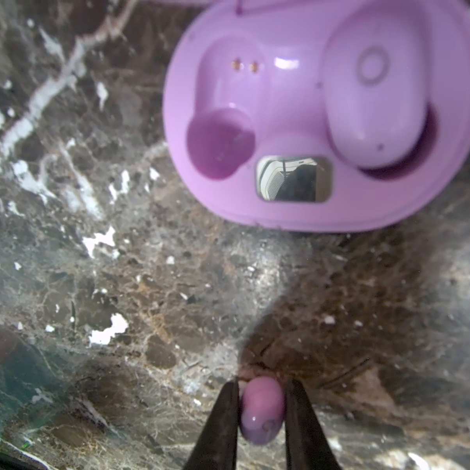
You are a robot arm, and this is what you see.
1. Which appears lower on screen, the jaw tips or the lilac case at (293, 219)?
the jaw tips
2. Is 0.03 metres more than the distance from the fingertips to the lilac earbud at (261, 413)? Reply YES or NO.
YES
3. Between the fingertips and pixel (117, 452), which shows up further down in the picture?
pixel (117, 452)
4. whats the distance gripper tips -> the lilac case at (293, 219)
6.8 centimetres
